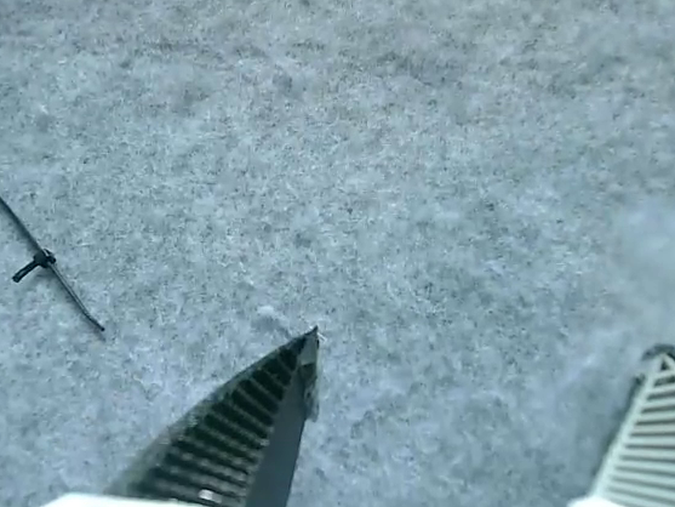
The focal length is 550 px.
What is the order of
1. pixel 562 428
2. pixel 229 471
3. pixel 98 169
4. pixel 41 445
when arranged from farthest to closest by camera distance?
1. pixel 98 169
2. pixel 41 445
3. pixel 562 428
4. pixel 229 471

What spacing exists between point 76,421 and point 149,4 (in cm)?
15.2

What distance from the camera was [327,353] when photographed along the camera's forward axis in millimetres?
157

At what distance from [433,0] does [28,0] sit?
0.160 meters

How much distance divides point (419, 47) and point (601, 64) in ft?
0.186

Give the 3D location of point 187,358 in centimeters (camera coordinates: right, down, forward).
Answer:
(-4.5, 3.1, 16.3)

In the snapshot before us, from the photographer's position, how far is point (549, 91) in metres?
0.172

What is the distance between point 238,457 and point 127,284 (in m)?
0.098

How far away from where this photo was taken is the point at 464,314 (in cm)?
15.4

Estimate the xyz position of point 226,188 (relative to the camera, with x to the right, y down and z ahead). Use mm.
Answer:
(-37, -21, 179)

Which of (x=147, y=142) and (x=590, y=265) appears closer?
(x=590, y=265)

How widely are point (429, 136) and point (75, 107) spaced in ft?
0.420

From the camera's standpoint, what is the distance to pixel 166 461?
0.090 metres

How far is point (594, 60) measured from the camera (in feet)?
0.567

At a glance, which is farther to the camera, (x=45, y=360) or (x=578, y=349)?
(x=45, y=360)

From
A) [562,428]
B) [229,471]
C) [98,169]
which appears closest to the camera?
[229,471]

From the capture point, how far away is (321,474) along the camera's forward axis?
14.7 cm

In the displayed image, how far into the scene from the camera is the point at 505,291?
0.507 feet

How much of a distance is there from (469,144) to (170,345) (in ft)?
0.362

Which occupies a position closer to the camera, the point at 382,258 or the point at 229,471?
the point at 229,471

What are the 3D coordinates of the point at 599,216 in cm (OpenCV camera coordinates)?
(7.4, -1.0, 15.7)

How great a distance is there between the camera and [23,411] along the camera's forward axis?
0.166 meters

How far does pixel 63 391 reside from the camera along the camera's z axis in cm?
16.6
